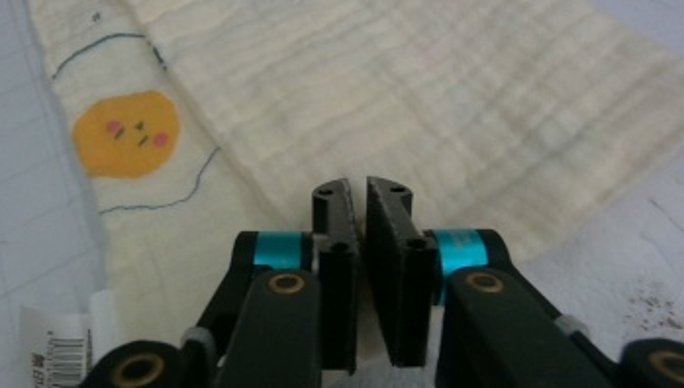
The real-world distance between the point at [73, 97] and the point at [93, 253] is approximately 2.5 inches.
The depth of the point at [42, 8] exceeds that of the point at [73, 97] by 0.9 inches.
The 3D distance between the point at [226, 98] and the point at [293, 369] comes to 4.4 inches.
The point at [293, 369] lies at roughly 2.0 inches from the camera.
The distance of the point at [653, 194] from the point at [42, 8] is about 9.0 inches.
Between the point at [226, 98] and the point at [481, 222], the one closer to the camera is the point at [481, 222].
